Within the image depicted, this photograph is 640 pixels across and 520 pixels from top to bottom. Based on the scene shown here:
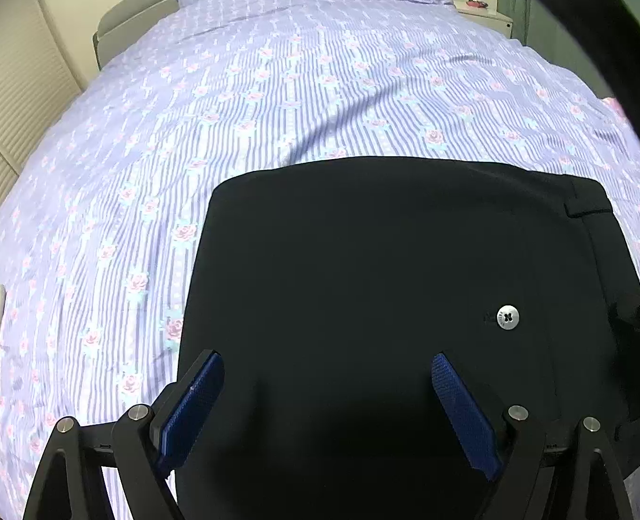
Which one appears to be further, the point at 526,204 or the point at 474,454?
the point at 526,204

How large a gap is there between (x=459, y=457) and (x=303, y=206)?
172 mm

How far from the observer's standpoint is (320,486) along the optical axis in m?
0.105

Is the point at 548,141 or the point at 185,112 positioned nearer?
the point at 548,141

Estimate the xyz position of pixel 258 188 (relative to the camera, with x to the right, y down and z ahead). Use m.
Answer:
(-0.045, -0.052, 0.206)

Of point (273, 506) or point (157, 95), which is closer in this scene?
point (273, 506)

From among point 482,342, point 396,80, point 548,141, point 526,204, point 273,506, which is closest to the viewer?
point 273,506

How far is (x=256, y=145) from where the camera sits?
277 mm

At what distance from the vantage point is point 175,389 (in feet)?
0.269

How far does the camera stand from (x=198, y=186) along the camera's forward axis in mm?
260

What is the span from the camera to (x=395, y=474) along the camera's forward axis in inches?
4.10

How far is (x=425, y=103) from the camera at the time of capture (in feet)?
0.932

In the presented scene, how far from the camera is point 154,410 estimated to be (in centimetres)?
7.0

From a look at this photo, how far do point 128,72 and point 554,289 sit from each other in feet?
3.667

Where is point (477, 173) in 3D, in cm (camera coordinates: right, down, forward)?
(11.2, -6.4, 18.3)

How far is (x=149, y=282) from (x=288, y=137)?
0.619 ft

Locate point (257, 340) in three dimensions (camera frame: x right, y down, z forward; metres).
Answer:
(-0.033, 0.042, 0.149)

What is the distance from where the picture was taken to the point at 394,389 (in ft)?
0.415

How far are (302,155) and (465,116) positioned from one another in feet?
0.613

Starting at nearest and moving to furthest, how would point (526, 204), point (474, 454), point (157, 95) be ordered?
point (474, 454)
point (526, 204)
point (157, 95)

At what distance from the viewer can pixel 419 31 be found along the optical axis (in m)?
0.431

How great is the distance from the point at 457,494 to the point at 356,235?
154 millimetres

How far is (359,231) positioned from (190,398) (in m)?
0.130
